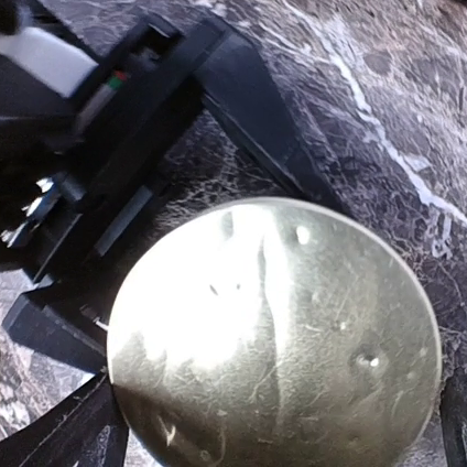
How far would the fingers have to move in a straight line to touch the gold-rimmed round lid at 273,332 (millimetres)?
27

